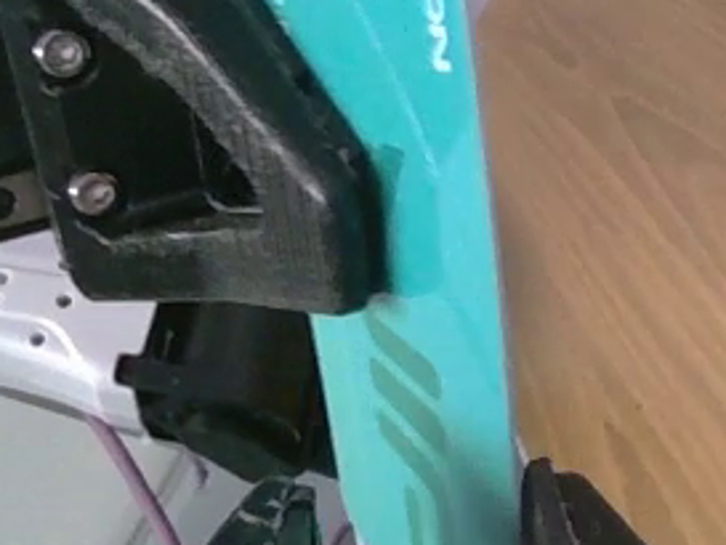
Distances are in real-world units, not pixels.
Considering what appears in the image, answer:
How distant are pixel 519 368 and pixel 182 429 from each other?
0.150 m

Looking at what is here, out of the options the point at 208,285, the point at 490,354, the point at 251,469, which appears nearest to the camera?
the point at 490,354

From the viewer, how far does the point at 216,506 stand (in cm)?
77.0

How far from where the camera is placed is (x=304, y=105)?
0.338ft

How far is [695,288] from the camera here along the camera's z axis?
37.8 centimetres

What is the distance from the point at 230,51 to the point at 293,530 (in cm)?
4.9

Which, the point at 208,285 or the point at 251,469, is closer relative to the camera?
the point at 208,285

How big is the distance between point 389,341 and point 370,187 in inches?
0.75

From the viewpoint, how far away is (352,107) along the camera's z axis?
9.9 centimetres

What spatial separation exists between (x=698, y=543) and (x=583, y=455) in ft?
0.246

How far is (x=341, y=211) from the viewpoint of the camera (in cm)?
9.7

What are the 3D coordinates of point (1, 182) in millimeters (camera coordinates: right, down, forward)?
(-58, -15, 169)

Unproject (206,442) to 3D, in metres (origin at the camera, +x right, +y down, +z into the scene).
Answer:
(-0.063, 0.068, 0.432)

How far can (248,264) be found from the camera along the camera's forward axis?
115 millimetres

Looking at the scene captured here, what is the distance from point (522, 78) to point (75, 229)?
45.9 cm

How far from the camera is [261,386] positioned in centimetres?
42.5

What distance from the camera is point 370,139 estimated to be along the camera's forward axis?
0.318 feet

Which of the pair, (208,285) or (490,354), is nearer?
(490,354)

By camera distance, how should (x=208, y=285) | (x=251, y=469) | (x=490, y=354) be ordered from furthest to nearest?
(x=251, y=469) → (x=208, y=285) → (x=490, y=354)

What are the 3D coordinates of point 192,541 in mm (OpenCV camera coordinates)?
(-124, 196, 794)

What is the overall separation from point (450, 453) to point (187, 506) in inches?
30.13

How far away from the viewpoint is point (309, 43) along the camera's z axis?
0.105 metres
